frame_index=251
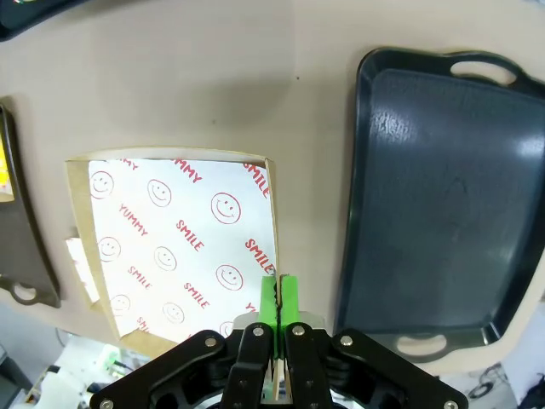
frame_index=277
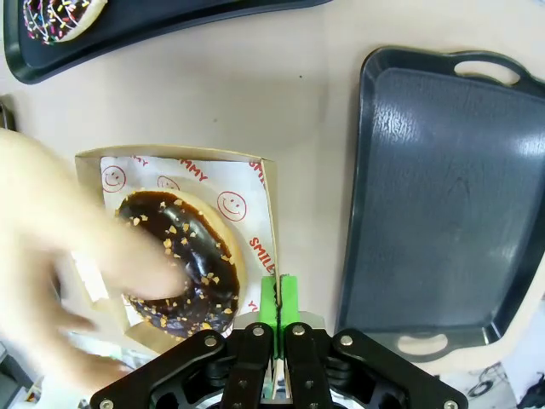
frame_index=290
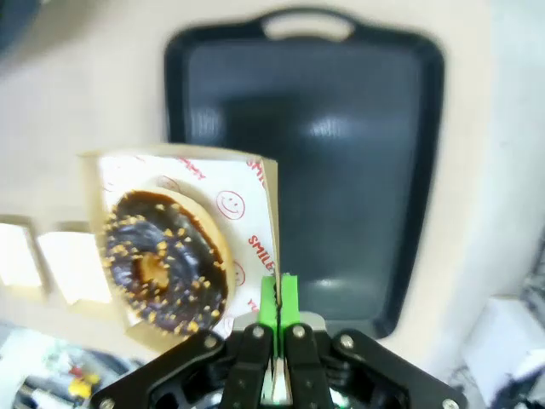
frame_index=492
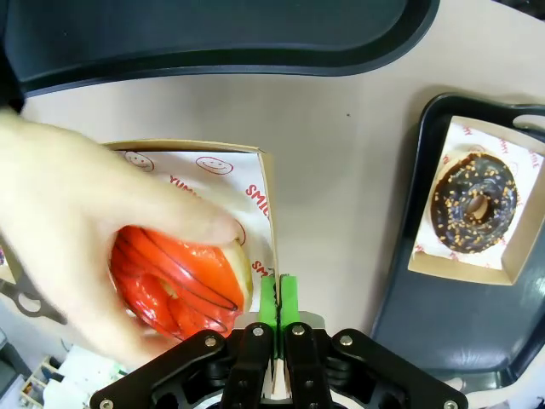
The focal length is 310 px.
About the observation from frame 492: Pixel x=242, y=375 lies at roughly 8 centimeters from the camera.
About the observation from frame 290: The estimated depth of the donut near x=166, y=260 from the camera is 16 centimeters.
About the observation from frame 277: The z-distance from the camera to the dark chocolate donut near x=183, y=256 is 15 centimeters.
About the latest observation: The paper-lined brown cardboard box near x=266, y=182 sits 14 centimeters from the camera.
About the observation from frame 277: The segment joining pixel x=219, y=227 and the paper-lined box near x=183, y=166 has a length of 4 centimeters.
